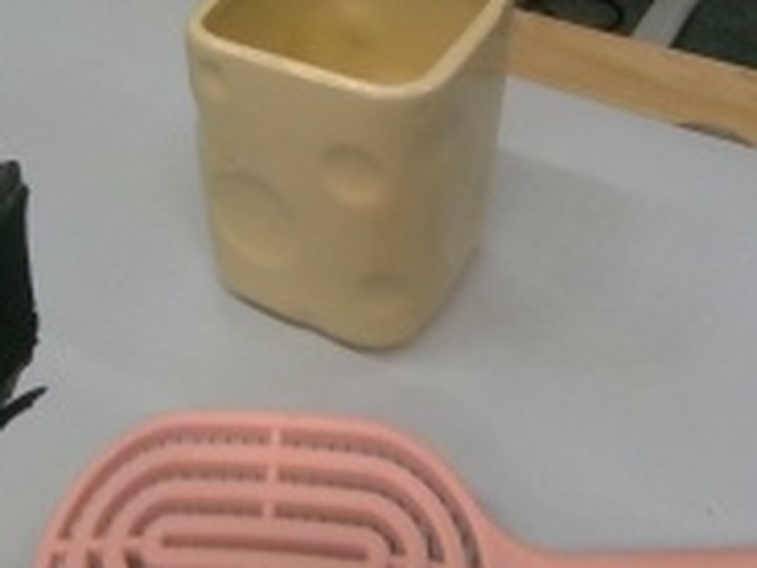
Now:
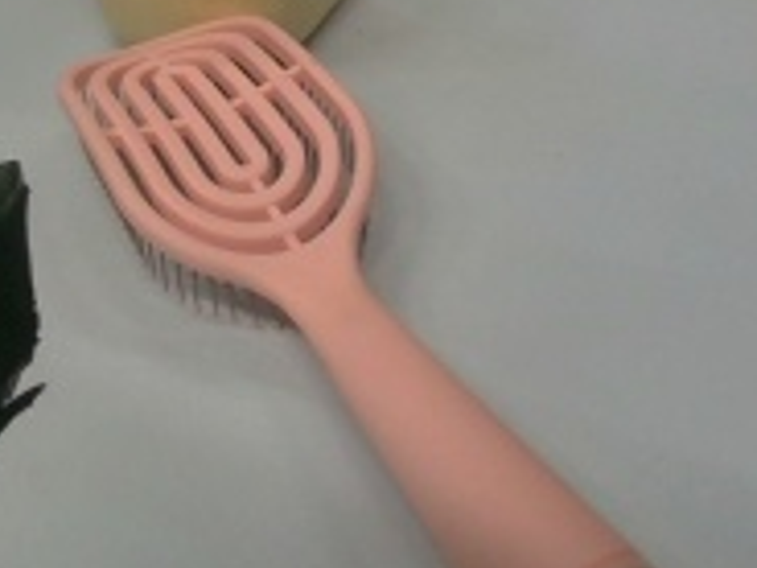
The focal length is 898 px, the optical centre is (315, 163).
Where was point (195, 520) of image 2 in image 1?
out of view
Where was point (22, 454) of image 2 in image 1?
out of view
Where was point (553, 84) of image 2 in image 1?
[699, 407]
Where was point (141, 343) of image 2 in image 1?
out of view
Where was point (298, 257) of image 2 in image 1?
out of view
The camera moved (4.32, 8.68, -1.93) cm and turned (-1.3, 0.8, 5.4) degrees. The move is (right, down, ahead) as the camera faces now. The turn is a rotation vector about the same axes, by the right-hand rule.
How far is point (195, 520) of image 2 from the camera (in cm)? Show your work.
Same point in image 1: out of view, so can't triangulate
Depth by eye ≈ 19.8 cm
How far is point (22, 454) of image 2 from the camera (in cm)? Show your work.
Same point in image 1: out of view, so can't triangulate
Depth by eye ≈ 21.4 cm
